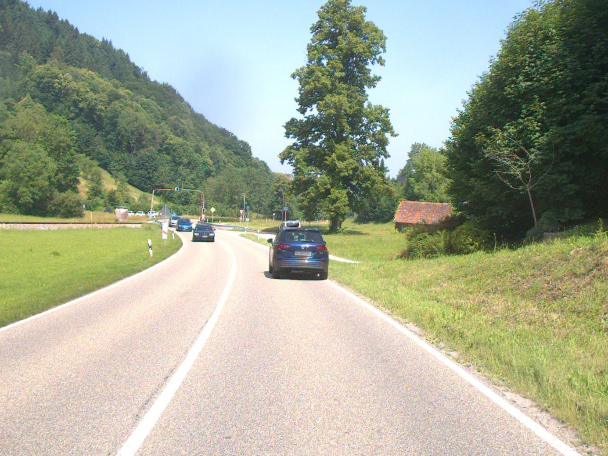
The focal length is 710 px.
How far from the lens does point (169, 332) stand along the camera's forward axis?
35.7 feet

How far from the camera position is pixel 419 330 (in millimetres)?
11480

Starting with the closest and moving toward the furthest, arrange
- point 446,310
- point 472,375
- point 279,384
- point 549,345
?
point 279,384, point 472,375, point 549,345, point 446,310

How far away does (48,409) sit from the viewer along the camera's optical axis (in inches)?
242

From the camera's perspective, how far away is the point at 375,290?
17.3 m

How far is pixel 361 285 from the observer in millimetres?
19110

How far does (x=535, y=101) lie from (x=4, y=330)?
68.1 ft

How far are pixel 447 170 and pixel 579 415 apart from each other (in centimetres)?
2462

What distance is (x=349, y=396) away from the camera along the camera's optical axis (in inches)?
262

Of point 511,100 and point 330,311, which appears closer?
point 330,311

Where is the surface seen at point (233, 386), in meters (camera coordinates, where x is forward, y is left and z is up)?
(7.01, 0.69, -1.49)

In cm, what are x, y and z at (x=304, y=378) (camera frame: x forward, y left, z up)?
(743, 0, -150)

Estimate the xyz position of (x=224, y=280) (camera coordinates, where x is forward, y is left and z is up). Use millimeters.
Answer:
(21830, 2412, -1534)

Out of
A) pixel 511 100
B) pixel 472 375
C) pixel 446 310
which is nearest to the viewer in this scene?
pixel 472 375

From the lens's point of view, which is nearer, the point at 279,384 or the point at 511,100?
the point at 279,384

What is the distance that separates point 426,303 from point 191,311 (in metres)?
4.51

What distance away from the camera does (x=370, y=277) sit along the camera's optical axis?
20.7 m

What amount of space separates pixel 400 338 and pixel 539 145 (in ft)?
58.9

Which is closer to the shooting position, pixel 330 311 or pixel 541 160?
pixel 330 311

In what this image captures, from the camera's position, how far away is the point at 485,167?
1126 inches

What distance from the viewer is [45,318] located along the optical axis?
1229cm

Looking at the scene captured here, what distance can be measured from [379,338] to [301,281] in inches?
474

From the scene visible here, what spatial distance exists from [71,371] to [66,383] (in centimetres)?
63
